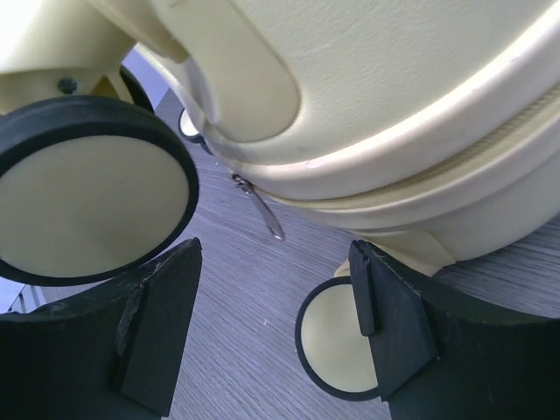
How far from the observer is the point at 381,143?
85 mm

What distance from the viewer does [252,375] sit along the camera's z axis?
0.235 m

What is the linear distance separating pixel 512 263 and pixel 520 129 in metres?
0.114

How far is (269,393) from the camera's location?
221 millimetres

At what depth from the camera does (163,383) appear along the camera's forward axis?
0.105m

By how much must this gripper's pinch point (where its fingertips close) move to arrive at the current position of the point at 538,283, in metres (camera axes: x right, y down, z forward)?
(0.125, 0.017, 0.012)

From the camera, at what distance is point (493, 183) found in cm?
9.6

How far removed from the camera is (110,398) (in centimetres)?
7.4

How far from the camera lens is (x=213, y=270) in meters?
0.313

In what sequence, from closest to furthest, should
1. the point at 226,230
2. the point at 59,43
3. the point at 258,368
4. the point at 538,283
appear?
the point at 59,43
the point at 538,283
the point at 258,368
the point at 226,230

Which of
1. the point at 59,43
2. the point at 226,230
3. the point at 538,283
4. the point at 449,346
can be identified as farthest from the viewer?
the point at 226,230

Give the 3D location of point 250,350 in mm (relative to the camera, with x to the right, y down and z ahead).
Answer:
(-22, 101, 246)

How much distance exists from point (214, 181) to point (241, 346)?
0.628 ft

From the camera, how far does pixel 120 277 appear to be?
0.101 meters

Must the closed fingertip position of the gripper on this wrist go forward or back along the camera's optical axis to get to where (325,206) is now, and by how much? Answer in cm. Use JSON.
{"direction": "back", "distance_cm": 3.6}

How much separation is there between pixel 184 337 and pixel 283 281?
13.6 cm

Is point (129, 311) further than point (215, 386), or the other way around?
point (215, 386)

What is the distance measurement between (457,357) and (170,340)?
0.084m

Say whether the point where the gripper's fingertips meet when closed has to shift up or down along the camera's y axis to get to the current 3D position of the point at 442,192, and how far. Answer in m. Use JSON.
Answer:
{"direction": "up", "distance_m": 0.023}

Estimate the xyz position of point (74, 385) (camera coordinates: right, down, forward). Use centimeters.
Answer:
(-3.8, 3.2, 6.3)

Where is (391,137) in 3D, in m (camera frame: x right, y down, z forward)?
(0.027, -0.017, 0.083)

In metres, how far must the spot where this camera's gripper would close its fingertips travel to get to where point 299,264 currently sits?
0.109

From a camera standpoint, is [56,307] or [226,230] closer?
[56,307]

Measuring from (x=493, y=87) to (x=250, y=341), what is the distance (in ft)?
0.739

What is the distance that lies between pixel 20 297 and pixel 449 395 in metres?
0.677

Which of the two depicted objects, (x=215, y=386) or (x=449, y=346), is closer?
(x=449, y=346)

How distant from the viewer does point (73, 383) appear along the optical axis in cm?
6.2
